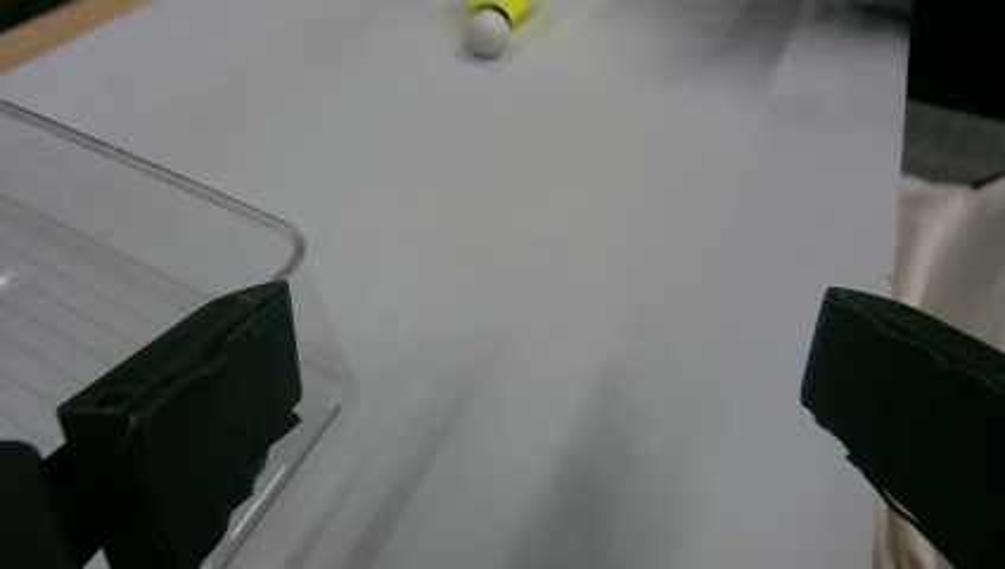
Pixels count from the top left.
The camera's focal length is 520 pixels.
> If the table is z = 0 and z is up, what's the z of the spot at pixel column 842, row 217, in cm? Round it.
0cm
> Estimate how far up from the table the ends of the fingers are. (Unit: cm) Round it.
9cm
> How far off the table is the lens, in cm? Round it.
18cm
